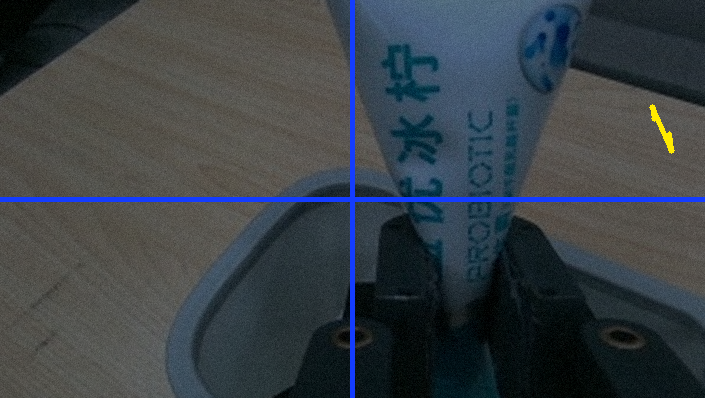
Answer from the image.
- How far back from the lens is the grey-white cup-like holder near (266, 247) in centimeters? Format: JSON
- {"value_cm": 14.0}
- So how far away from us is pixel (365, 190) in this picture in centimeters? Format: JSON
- {"value_cm": 14.6}
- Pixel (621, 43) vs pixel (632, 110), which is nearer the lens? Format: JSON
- {"value": "pixel (632, 110)"}
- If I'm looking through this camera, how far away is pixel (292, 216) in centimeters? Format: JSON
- {"value_cm": 14.5}
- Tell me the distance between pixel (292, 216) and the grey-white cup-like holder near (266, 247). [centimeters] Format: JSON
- {"value_cm": 1.1}
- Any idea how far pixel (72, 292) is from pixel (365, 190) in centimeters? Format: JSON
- {"value_cm": 19.1}
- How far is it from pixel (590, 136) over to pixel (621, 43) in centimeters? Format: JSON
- {"value_cm": 113.5}
